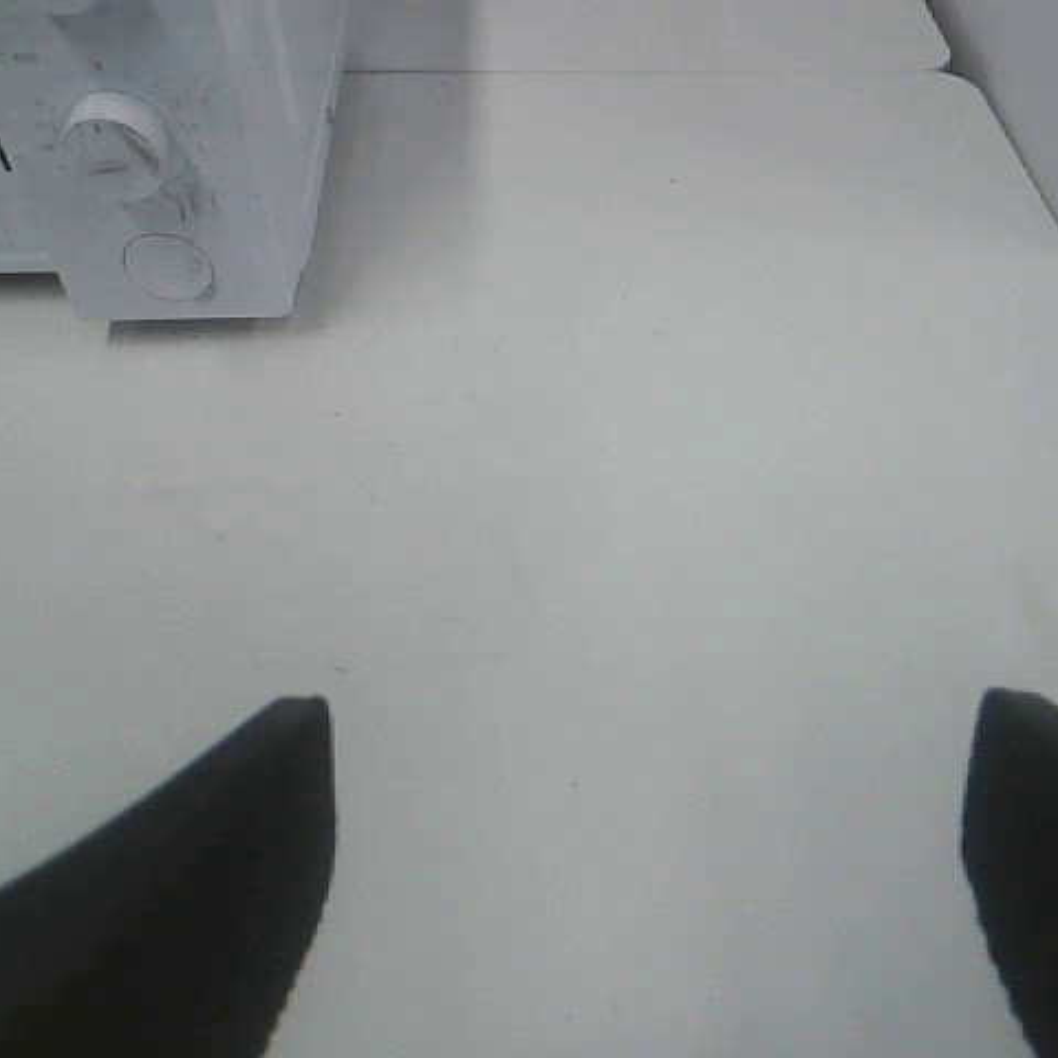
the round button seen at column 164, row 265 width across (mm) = 36
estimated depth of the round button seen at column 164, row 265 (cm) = 47.3
